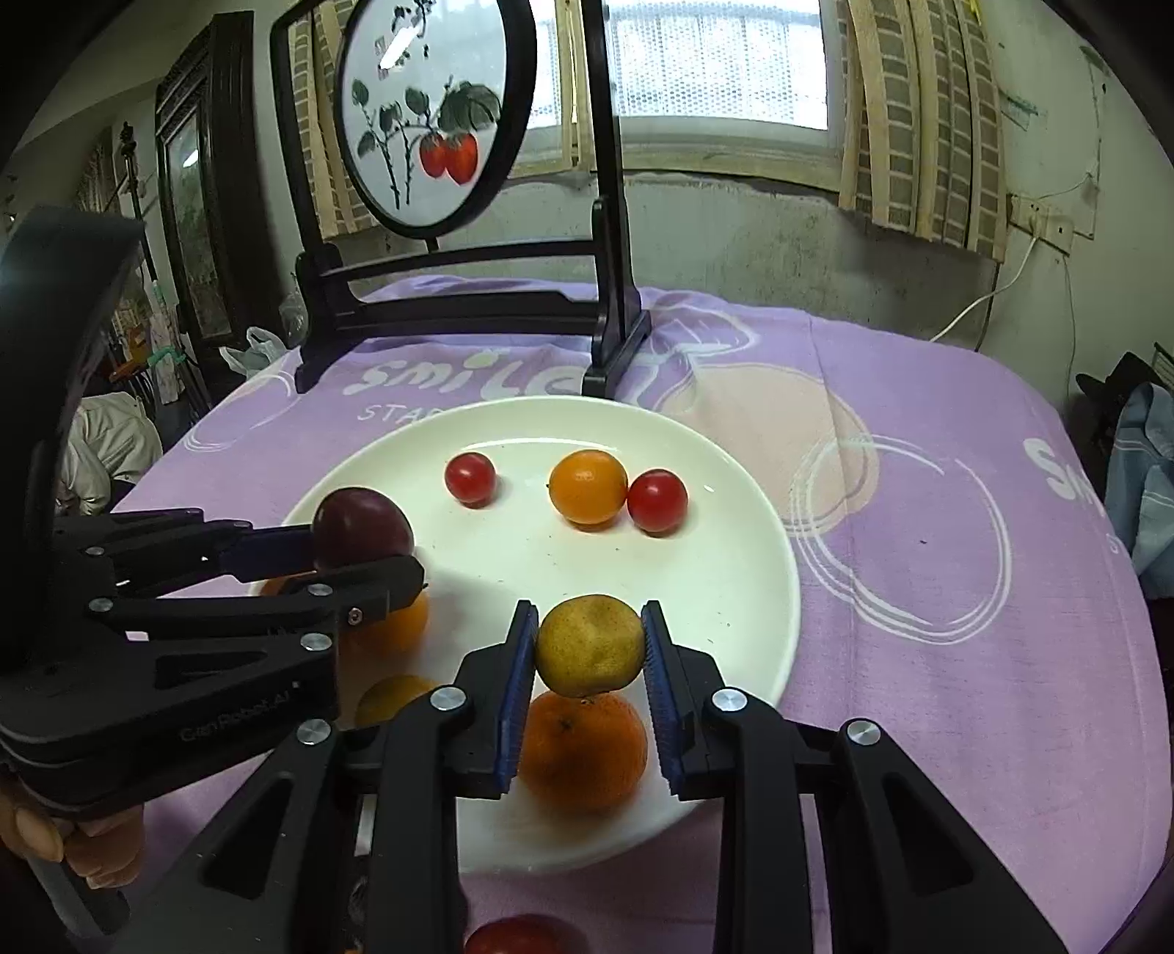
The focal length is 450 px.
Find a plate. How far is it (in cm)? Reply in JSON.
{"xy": [723, 577], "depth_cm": 19.4}
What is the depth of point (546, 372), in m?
0.35
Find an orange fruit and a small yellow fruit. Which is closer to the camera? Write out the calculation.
Orange fruit: pixel (588, 481), depth ~ 21.1 cm
Small yellow fruit: pixel (588, 650), depth ~ 10.0 cm
Depths: 10.0 < 21.1
Answer: small yellow fruit
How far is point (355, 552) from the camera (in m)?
0.14
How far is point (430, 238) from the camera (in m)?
0.33
